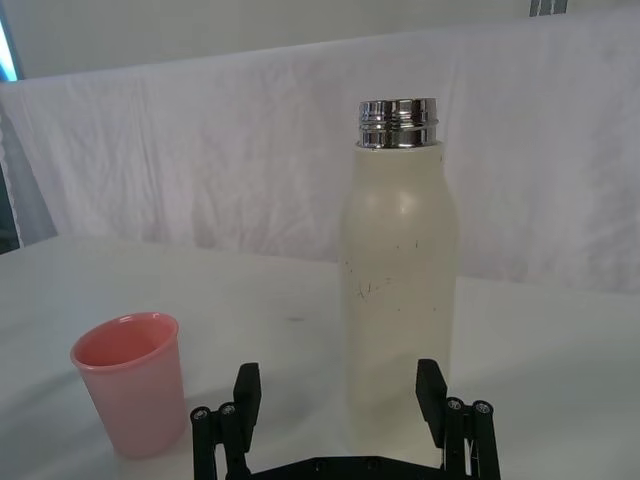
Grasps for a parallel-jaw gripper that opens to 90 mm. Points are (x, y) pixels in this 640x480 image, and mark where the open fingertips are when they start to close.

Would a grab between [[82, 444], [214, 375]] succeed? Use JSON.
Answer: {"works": false, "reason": "slips"}

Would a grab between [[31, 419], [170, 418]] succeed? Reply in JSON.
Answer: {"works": false, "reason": "slips"}

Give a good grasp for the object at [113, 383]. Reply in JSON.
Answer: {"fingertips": [[63, 399], [199, 350]]}

